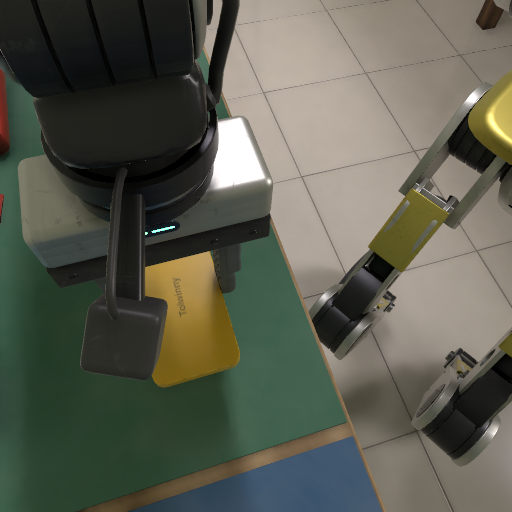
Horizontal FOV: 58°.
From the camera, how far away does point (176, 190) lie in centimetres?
17.9

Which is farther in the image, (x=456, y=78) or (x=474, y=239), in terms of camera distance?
(x=456, y=78)

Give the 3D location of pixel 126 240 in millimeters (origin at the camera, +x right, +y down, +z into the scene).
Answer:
(-47, -6, 167)

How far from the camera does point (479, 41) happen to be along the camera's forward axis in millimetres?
1858

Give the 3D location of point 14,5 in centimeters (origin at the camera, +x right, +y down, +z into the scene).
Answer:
(-5.8, -6.0, 11.1)

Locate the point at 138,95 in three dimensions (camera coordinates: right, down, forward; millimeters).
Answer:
(-39, -54, 156)

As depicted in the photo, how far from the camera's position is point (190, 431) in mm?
336

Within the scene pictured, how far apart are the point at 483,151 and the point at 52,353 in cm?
61.9

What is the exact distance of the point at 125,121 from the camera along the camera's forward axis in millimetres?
159

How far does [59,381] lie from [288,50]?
1718 millimetres

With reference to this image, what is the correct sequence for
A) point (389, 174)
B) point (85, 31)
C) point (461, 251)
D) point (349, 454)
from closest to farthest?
point (85, 31) < point (349, 454) < point (461, 251) < point (389, 174)

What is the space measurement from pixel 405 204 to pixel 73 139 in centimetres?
62.9

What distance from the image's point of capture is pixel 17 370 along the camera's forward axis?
354 mm

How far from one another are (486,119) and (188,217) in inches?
21.28

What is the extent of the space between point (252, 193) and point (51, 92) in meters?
0.097

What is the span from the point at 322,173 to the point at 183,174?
1363 mm

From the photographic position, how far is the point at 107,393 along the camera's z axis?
0.348m

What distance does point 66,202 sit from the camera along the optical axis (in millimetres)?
202

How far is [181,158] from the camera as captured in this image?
183 millimetres

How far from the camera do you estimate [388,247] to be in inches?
28.82

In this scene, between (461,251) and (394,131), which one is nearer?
(461,251)

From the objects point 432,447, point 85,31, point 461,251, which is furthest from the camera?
point 461,251

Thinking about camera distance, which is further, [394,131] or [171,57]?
[394,131]
